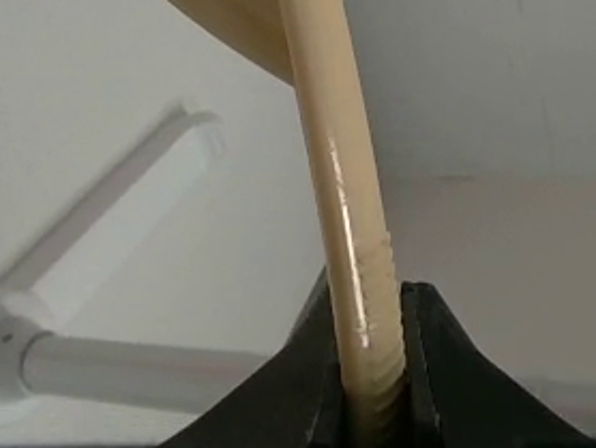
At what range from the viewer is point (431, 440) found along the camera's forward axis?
82 mm

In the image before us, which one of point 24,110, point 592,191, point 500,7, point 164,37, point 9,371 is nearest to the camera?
point 9,371

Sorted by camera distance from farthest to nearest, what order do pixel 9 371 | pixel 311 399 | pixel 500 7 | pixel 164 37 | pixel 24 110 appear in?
pixel 500 7 > pixel 164 37 > pixel 24 110 > pixel 9 371 > pixel 311 399

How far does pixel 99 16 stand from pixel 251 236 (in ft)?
0.651

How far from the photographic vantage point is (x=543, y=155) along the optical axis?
706 mm

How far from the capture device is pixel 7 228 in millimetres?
394

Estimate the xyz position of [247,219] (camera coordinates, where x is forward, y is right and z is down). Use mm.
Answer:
(572, -32, -3)

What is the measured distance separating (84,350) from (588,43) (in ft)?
1.480

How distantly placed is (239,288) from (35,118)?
0.681ft

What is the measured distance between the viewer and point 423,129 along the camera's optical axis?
73.4 cm

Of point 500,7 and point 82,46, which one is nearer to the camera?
point 82,46

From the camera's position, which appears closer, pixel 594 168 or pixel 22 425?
pixel 22 425

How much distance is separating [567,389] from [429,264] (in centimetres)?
44.4

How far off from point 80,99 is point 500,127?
0.392 m

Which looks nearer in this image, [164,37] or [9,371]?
[9,371]

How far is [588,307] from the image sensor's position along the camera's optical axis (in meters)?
0.612

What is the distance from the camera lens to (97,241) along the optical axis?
423 mm

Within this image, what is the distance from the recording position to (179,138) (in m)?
0.469

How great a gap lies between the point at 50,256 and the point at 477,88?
1.320 feet

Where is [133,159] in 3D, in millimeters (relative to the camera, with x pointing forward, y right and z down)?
(457, -85, -34)

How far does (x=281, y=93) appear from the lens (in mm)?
604

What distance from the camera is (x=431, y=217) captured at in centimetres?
72.9

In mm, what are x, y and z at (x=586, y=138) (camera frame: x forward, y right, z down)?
(679, 240, -71)
